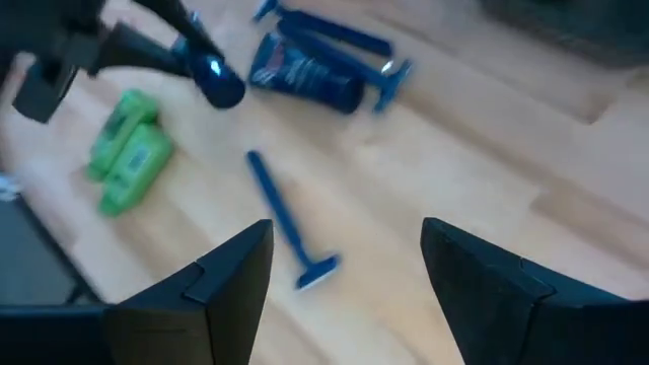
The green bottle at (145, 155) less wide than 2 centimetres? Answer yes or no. no
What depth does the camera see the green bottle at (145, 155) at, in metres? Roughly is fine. 0.29
